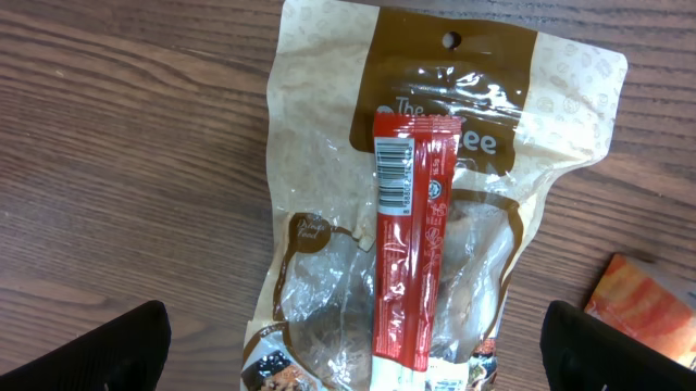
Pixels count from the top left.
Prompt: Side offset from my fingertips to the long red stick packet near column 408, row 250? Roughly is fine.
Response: Right by 1 inch.

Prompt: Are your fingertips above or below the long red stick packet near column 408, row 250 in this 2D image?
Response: The fingertips appear below the long red stick packet near column 408, row 250 in the 2D image.

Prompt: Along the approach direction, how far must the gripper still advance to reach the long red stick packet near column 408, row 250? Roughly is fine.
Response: 2 inches.

